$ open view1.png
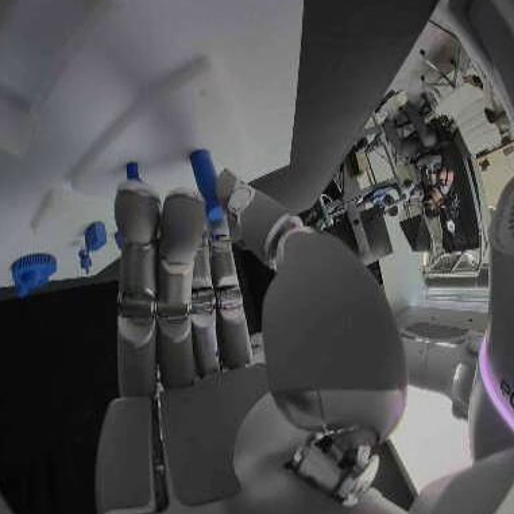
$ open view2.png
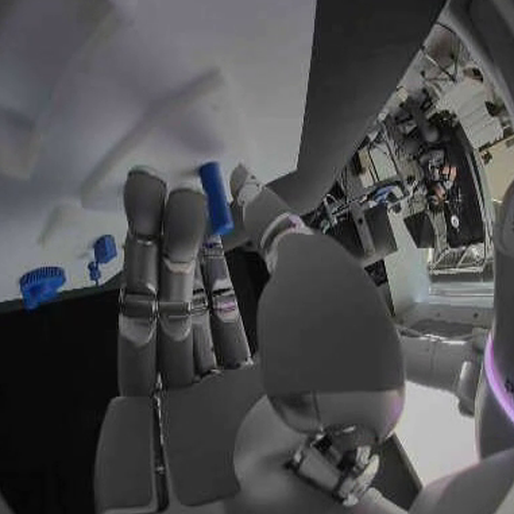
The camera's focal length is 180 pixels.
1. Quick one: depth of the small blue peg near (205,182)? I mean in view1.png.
Somewhere near 11.9 cm.
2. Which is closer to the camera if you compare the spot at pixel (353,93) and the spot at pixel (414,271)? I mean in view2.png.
That's the spot at pixel (353,93).
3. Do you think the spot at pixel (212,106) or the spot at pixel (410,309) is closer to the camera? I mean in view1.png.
Closer: the spot at pixel (212,106)
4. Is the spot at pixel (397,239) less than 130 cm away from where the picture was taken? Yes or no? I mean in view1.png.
no
